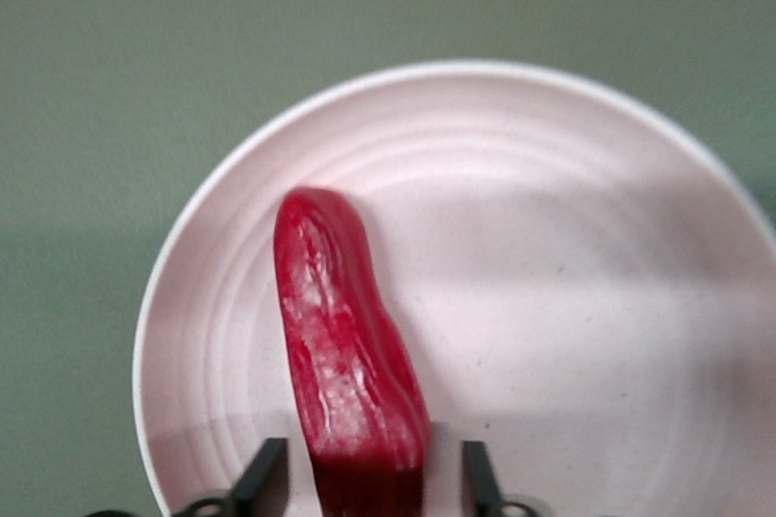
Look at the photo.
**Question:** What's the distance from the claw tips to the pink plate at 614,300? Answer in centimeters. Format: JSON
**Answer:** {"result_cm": 9.6}

